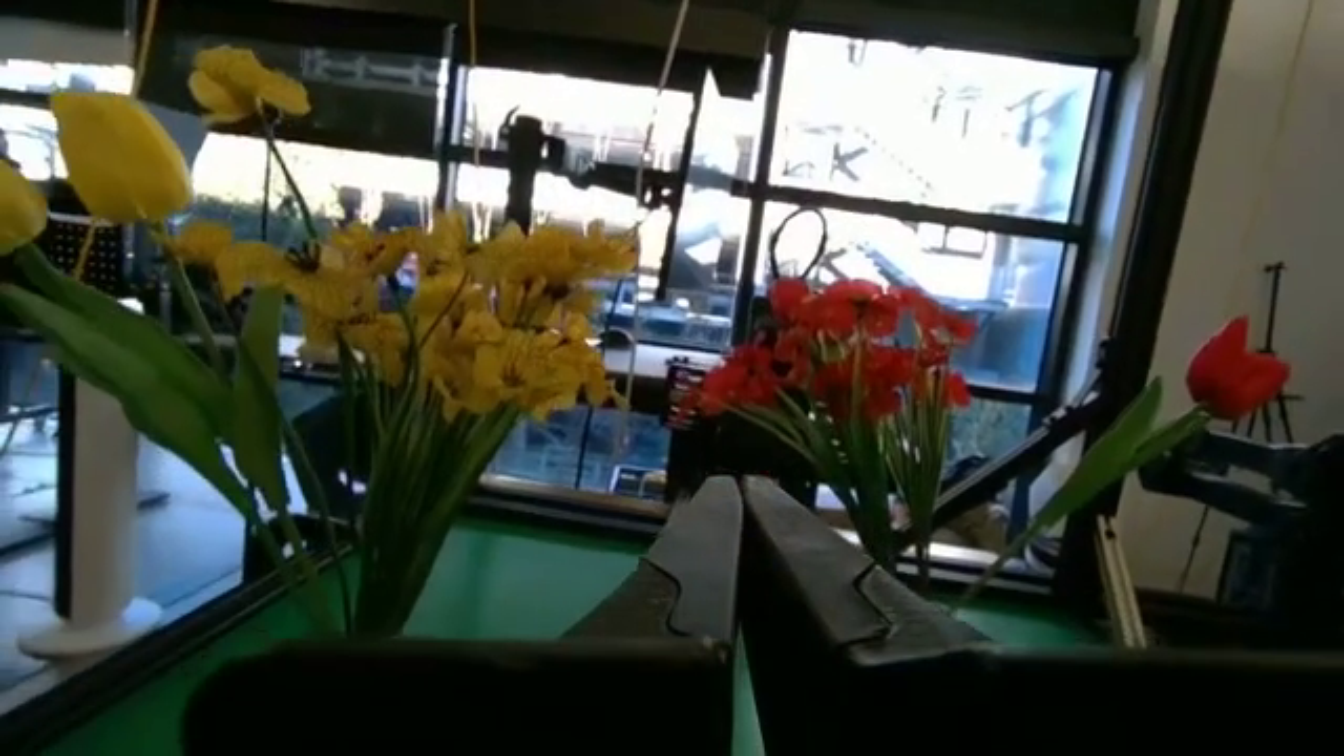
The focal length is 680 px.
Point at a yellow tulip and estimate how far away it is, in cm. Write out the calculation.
Location: (122, 156)
Opposite edges: (104, 92), (141, 219)
Span in the image = √((141 − 104)² + (219 − 92)²) = 132 px
True span ≈ 4.5 cm
Depth = focal length × true span / span in the image = 680 × 4.5 / 132 = 23.2 cm
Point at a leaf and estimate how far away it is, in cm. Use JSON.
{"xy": [255, 439], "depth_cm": 26.4}
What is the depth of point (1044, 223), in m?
3.149
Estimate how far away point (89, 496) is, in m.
1.915
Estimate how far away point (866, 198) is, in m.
3.164
